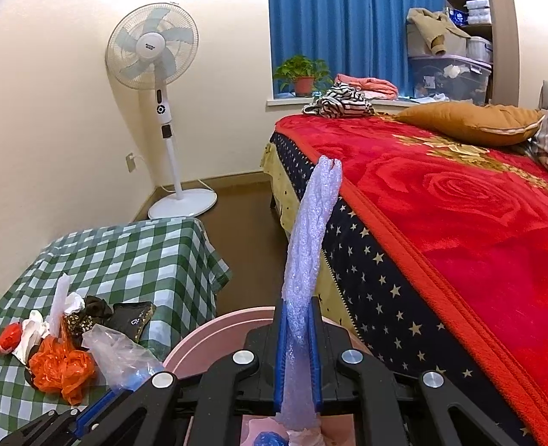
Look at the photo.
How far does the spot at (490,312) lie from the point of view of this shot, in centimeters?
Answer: 12.4
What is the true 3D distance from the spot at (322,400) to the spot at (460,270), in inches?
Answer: 6.5
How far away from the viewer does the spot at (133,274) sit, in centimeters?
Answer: 38.6
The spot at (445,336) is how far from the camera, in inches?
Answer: 5.3
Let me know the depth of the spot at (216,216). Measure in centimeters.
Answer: 133.6
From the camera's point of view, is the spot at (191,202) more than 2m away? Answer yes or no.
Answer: no
